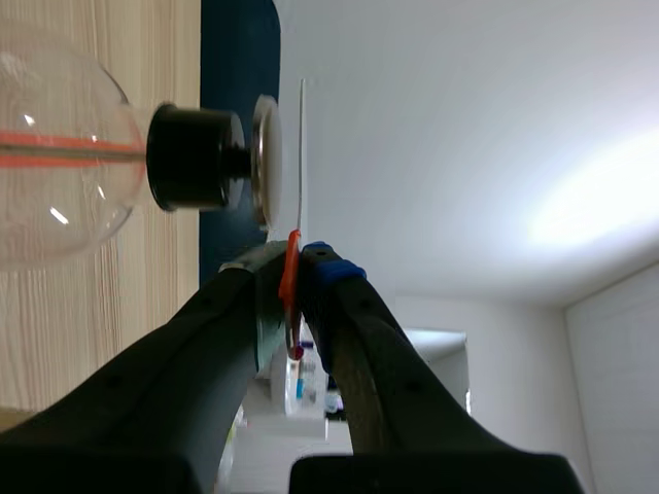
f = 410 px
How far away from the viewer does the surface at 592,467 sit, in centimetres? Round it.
200 centimetres
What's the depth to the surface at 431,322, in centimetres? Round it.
234 centimetres
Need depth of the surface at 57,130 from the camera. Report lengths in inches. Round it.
5 inches
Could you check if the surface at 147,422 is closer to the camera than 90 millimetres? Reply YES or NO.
YES
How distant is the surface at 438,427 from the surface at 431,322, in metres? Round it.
2.38 metres
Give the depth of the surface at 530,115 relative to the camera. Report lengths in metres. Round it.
1.10 metres
